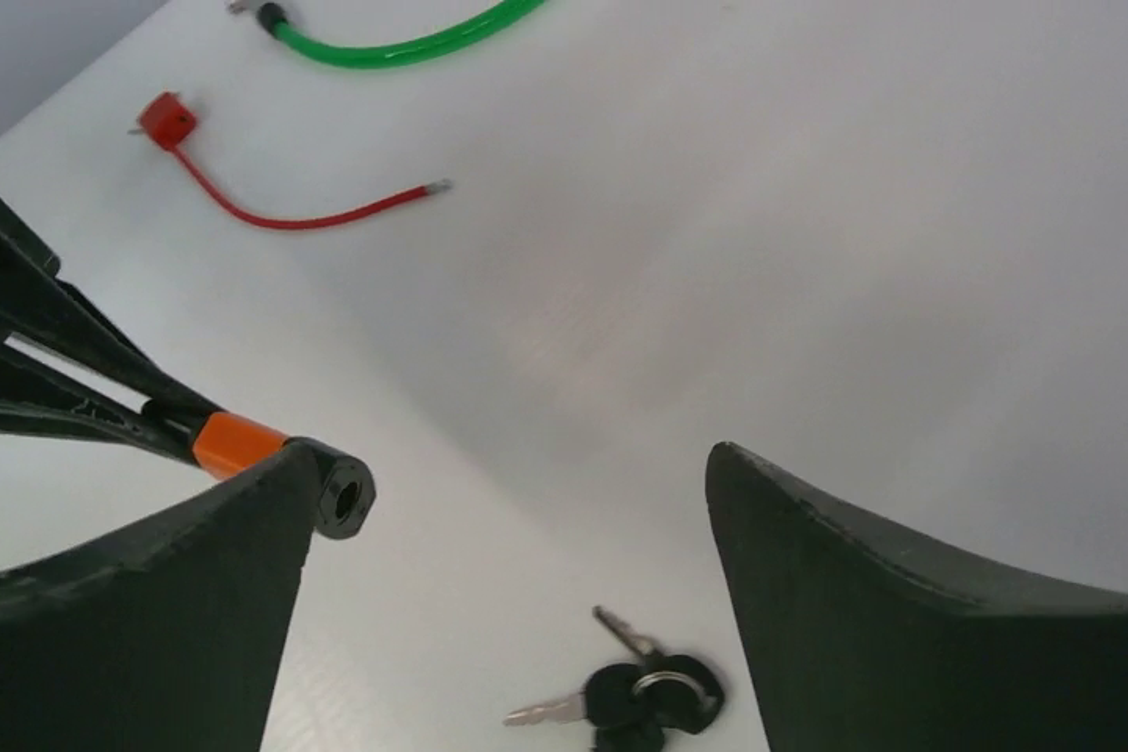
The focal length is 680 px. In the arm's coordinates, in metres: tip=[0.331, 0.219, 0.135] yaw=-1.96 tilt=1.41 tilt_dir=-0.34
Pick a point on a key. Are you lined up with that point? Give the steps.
Key: at (605, 704)
Spot straight below the gripper: (615, 581)
Error right in the image ≈ -0.005 m
Error up in the image ≈ -0.042 m
Image right, in the arm's axes = (cos(yaw), sin(yaw)) = (cos(-1.96), sin(-1.96)) = (-0.379, -0.925)
Image up, in the arm's axes = (-sin(yaw), cos(yaw)) = (0.925, -0.379)
Move = error right * image right + error up * image up = -0.005 * (-0.379, -0.925) + (-0.042) * (0.925, -0.379) = (-0.037, 0.021) m
Target = tip + move = (0.331, 0.219) + (-0.037, 0.021) = (0.294, 0.240) m
Length of the move = sqrt((-0.037)^2 + 0.021^2) = 0.043 m
Lined up (within 0.02 m)? 0.043 >= 0.02, so no
